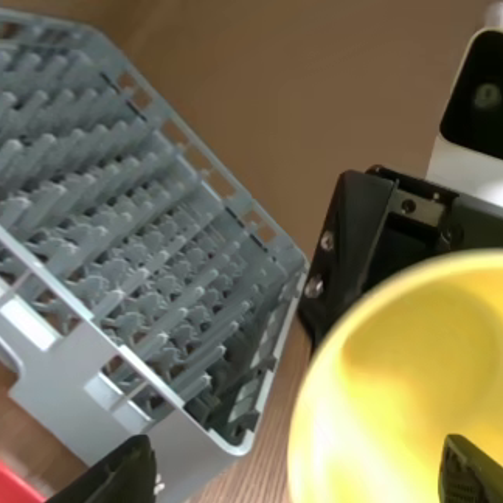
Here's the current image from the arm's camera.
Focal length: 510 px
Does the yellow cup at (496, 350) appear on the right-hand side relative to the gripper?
Yep.
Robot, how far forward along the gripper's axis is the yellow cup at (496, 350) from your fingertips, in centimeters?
3.8 cm or so.
